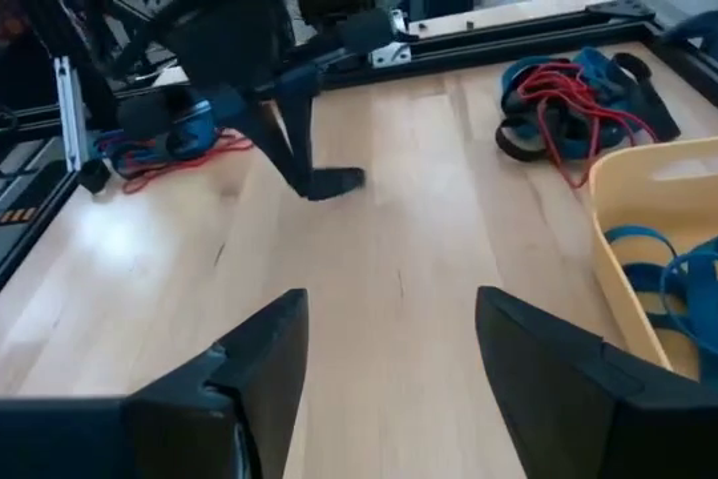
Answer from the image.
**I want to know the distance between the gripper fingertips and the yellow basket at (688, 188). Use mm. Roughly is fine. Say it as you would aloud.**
two hundred eighty-eight millimetres

